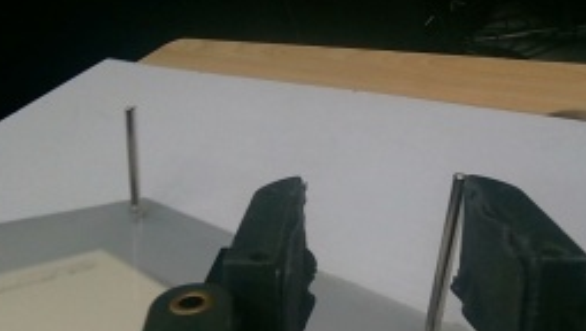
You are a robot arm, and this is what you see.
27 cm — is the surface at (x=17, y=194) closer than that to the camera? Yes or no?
no
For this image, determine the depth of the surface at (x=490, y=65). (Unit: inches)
around 15.6 in
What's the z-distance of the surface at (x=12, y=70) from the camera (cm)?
around 100.5 cm
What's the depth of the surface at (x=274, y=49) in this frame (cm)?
around 56.9 cm
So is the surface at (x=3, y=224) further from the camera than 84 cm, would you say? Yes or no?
no
